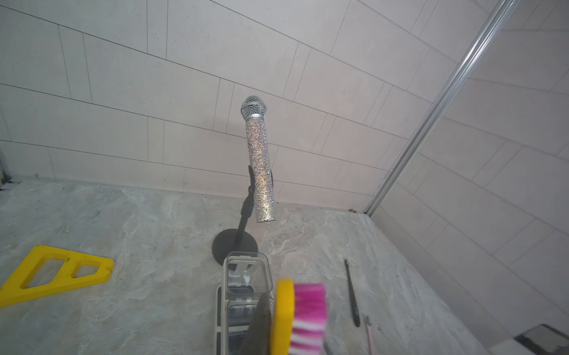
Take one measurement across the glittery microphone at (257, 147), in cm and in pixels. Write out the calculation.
Actual size ≈ 21.9 cm
Opposite edges: (252, 95), (264, 221)
Size in pixels = √((264 - 252)² + (221 - 95)²) = 127 px
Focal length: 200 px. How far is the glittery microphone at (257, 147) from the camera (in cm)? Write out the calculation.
Depth = focal length × actual size / size in pixels = 200 × 21.9 / 127 = 34.5 cm
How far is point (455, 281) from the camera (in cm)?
60.3
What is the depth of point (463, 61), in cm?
62.7
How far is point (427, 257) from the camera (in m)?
0.680
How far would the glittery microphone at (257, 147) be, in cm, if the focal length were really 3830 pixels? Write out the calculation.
Depth = focal length × actual size / size in pixels = 3830 × 21.9 / 127 = 660.4 cm
